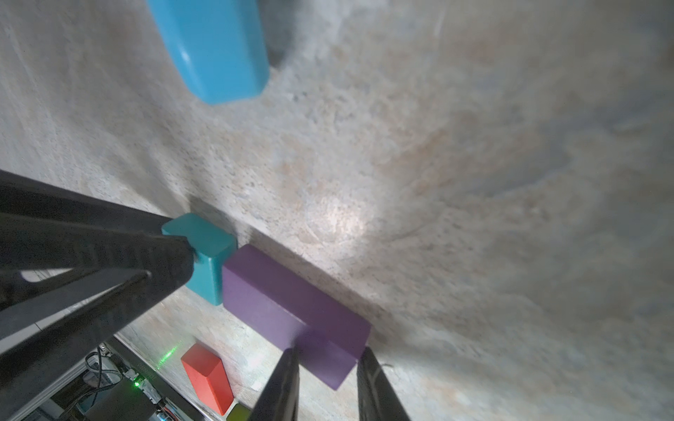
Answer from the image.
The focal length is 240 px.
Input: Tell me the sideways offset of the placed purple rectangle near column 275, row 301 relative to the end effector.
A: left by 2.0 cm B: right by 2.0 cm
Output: A
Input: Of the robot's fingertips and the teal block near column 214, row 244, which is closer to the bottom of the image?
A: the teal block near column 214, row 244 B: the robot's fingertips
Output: B
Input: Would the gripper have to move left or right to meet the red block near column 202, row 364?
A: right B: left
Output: B
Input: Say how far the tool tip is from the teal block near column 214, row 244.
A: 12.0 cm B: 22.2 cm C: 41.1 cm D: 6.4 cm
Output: D
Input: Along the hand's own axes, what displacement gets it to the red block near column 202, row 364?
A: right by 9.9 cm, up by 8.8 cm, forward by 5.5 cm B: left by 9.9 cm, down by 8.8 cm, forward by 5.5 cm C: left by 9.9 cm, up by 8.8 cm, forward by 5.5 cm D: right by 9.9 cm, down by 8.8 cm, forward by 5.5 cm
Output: B
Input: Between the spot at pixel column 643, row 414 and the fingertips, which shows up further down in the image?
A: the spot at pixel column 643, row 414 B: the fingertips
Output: A
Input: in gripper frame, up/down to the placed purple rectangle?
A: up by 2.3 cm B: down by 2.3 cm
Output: A
